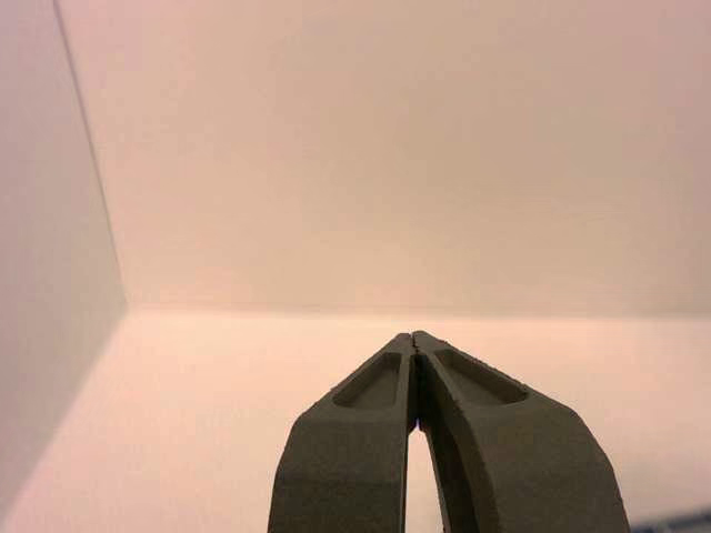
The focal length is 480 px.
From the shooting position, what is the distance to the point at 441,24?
0.500 metres

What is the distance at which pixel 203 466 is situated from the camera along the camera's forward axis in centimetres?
48.8

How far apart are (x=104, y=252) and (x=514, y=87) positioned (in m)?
0.530

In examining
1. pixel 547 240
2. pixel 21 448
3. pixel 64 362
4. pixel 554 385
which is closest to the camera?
pixel 21 448

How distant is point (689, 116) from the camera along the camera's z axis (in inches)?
22.04

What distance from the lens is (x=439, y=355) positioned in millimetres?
115

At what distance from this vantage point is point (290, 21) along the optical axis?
497 mm

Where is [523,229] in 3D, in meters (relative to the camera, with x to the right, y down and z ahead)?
(0.228, -0.051, 0.640)

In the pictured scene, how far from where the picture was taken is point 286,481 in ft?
0.232

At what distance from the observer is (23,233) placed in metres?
0.465

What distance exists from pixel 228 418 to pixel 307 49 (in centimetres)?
40.7

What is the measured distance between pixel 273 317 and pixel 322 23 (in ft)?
1.210

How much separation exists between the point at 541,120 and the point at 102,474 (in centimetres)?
60.5

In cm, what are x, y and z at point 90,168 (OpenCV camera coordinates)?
(-30.5, -11.4, 57.0)

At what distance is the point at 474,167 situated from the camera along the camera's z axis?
0.589m

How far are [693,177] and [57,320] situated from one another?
0.781 m

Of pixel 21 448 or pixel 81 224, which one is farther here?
pixel 81 224

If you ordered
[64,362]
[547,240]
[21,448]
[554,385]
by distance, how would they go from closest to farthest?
1. [21,448]
2. [64,362]
3. [554,385]
4. [547,240]

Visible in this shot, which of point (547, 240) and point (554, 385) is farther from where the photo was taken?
point (547, 240)

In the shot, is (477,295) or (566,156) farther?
(477,295)

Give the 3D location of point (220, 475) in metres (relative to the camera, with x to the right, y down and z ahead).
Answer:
(-0.132, 0.207, 0.480)

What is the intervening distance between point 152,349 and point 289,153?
0.295 m

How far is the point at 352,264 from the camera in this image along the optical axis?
2.175ft
